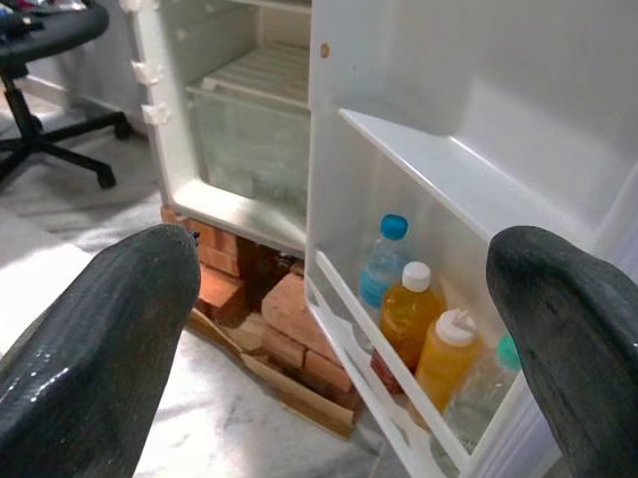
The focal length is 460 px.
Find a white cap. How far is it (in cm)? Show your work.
Pixel: (418, 275)
Opposite edges: (416, 261), (416, 292)
Size in pixels = 292 − 261 = 31 px
Real size ≈ 3.3 cm
Depth = focal length × real size ÷ size in pixels = 460 × 3.3 ÷ 31 = 49.0 cm
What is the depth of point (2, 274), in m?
1.105
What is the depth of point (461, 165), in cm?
41.6
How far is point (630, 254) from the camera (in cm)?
24.2
